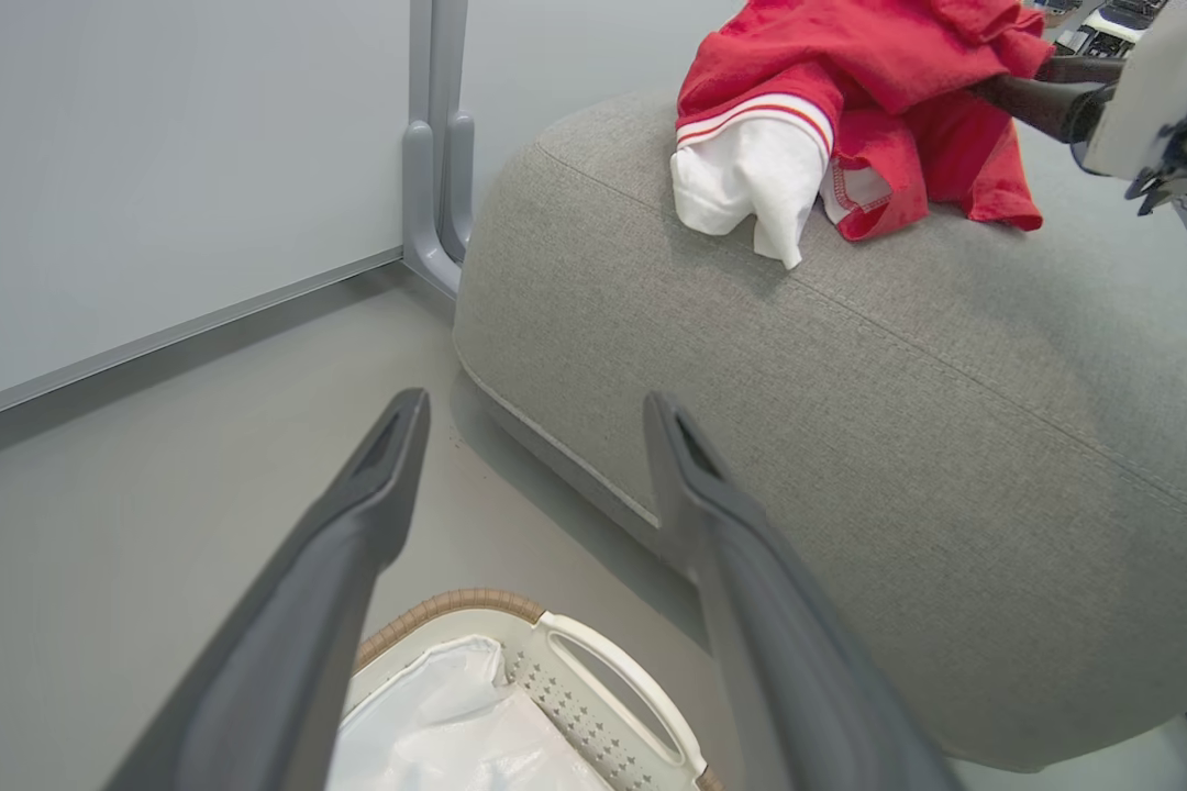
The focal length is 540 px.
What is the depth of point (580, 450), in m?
0.476
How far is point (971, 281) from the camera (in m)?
0.313
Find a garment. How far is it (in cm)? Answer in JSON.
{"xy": [830, 80], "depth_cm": 30.0}
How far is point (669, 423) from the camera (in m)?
0.111
